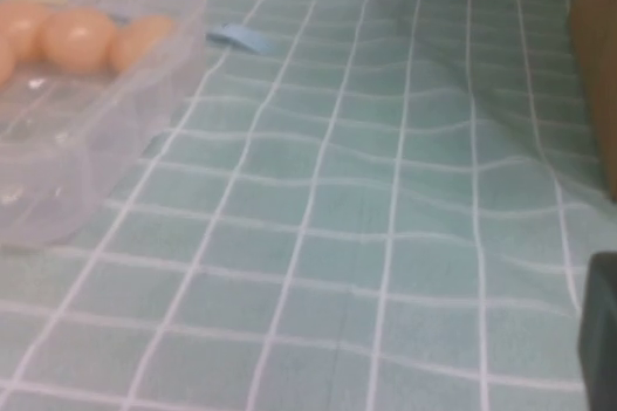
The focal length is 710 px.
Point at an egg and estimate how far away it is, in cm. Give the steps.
Pixel: (76, 34)
Edges: (41, 40), (110, 40)
Apparent size = 110 - 41 = 69 px
Physical size: about 4.4 cm
Distance from the camera = focal length * physical size / apparent size = 710 * 4.4 / 69 = 45.3 cm
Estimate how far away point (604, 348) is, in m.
0.105
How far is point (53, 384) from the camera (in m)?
0.285
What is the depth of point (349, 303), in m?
0.328
